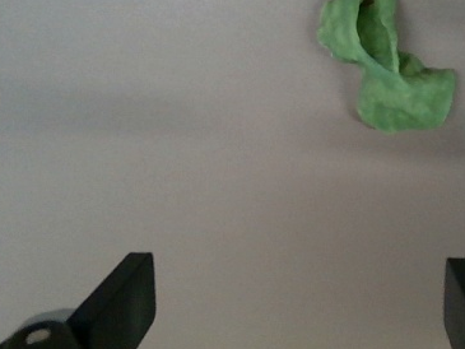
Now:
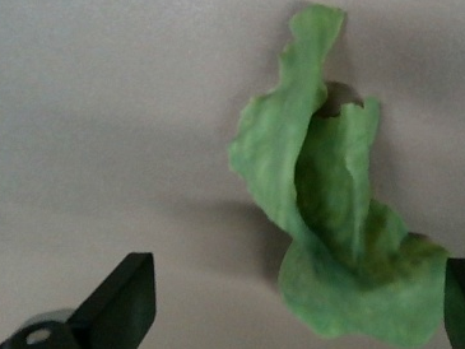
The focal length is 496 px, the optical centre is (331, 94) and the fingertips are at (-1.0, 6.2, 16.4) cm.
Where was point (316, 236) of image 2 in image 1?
[373, 59]
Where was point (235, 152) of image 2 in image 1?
[321, 32]
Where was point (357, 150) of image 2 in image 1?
[386, 15]
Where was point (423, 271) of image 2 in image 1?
[434, 77]
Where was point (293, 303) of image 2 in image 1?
[367, 113]
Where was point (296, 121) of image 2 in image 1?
[352, 4]
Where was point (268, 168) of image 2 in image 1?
[342, 31]
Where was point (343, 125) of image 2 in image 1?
[376, 4]
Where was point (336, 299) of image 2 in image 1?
[389, 92]
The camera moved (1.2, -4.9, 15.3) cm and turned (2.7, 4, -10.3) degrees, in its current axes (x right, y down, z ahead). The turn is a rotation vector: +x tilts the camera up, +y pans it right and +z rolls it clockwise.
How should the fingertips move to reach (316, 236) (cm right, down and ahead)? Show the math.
In image 1: (373, 59)
Lens distortion: small
With the camera's turn undone = (373, 59) rotated by (-2.7, -4, 10.3) degrees = (342, 87)
Disparity in y = 87 − 236 = -149 px
Pixels from centre = 87 − 94 = -7 px
Depth = (focal length × move down − pixels from centre × move ahead) / disparity = (496 × (-4.9) − (-7) × 15.3) / (-149) = (-2430.4 − (-107.1)) / (-149) = -2323.3 / (-149) = 15.6 cm
Right of the camera = (x − centre x) × depth / focal length = (316 − 331) × 15.6 / 496 = -0.5 cm
Down from the camera = (y − centre y) × depth / focal length = (236 − 94) × 15.6 / 496 = 4.5 cm
Offset = (right, down, depth) − fingertips = (-0.5, 4.5, 15.6) − (-1.0, 6.2, 16.4) = (0.5, -1.7, -0.8) cm
Between the fingers? maybe
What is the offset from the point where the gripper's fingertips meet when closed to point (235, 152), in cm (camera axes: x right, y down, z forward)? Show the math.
In image 1: (321, 32)
Lens distortion: small
With the camera's turn undone = (321, 32) rotated by (-2.7, -4, 10.3) degrees = (296, 51)
Disparity in y = 51 − 152 = -101 px
Pixels from centre = 51 − 94 = -43 px
Depth = (focal length × move down − pixels from centre × move ahead) / disparity = (496 × (-4.9) − (-43) × 15.3) / (-101) = (-2430.4 − (-657.9)) / (-101) = -1772.5 / (-101) = 17.5 cm
Right of the camera = (x − centre x) × depth / focal length = (235 − 331) × 17.5 / 496 = -3.4 cm
Down from the camera = (y − centre y) × depth / focal length = (152 − 94) × 17.5 / 496 = 2.0 cm
Offset = (right, down, depth) − fingertips = (-3.4, 2.0, 17.5) − (-1.0, 6.2, 16.4) = (-2.4, -4.2, 1.1) cm
Between the fingers? no
